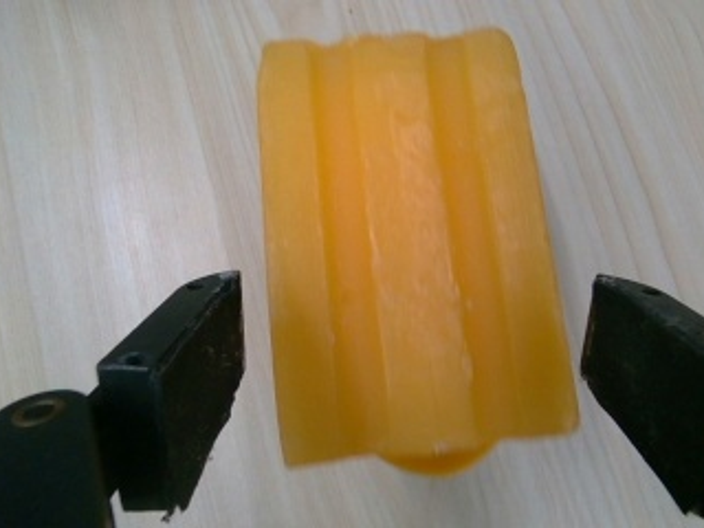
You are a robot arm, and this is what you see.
Need to know the nearer one: point column 502, row 86 or point column 16, row 232.
Answer:
point column 502, row 86
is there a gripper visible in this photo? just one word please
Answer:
yes
what is distance of point column 469, row 443 to the camera
Use cm. Round it. Number only.
Answer:
11
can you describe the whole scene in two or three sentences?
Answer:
a close-up view looks down at a yellow-orange object with long grooves running along it, and a rounded bit of similar colour pokes out at its bottom edge. it's resting on a light wood-grain surface. two black gripper fingers come in from the left and right, with worn-looking edges, and they don't seem to be holding it yet.
If you measured straight from the yellow toy located at column 412, row 240 to point column 16, row 232 with a ruler, what would you get, in cm? Round it. Number only.
Answer:
18
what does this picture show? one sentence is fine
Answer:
a yellow-orange ridged block sits on a pale wood-grain surface between two black gripper fingers.
Depth-wise, which is further back, point column 152, row 166 or point column 67, row 405?
Answer:
point column 152, row 166
